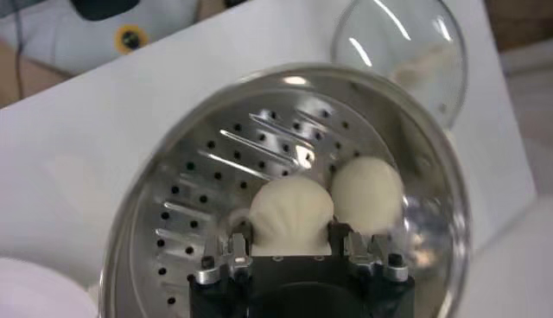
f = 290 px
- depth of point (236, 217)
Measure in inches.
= 10.2
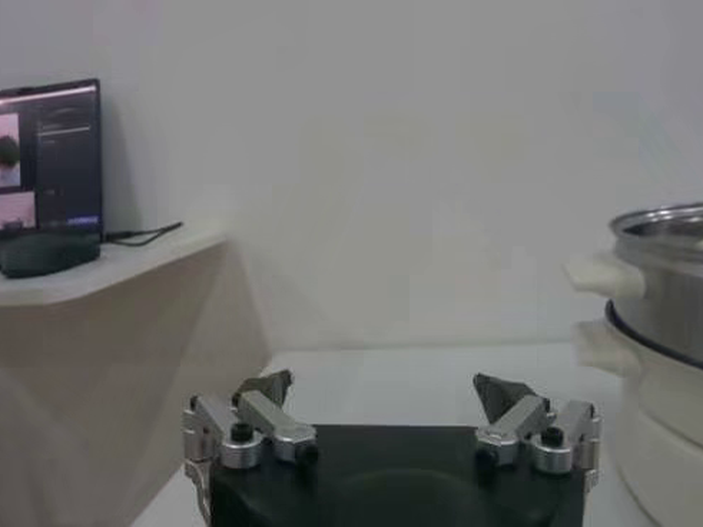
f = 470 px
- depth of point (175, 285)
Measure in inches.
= 31.2
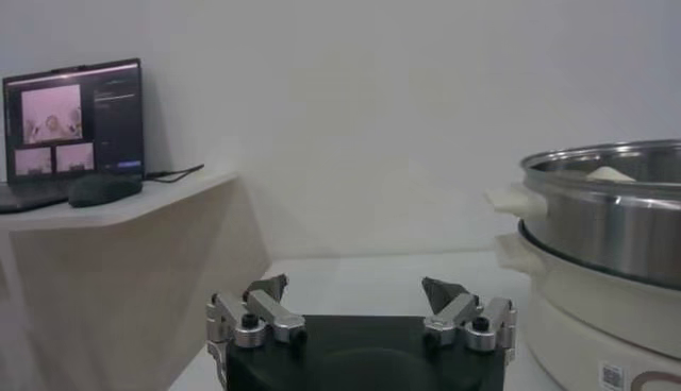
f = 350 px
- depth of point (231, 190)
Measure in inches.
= 29.9
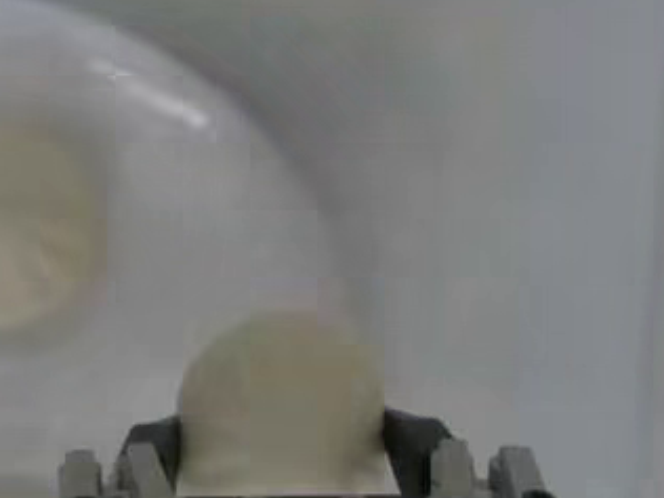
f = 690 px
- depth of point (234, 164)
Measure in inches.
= 11.3
